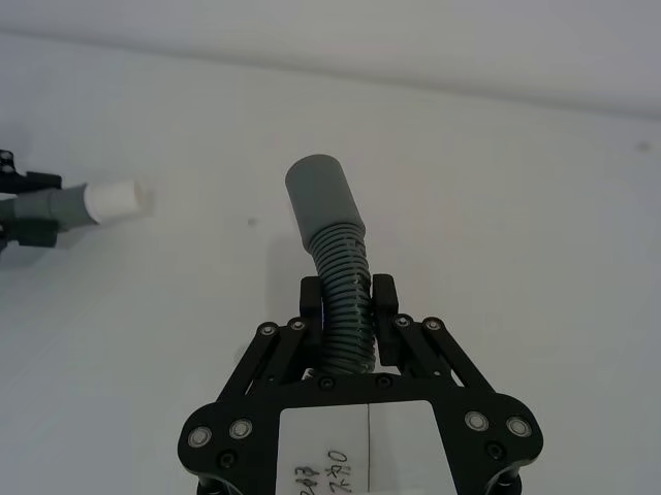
Point x=625, y=400 lies at roughly 19.2 cm from the camera.
The estimated depth of point x=540, y=355 from the camera is 20.8 cm.
Of point x=379, y=105 and point x=305, y=319, the one in front from the camera's view is point x=305, y=319.
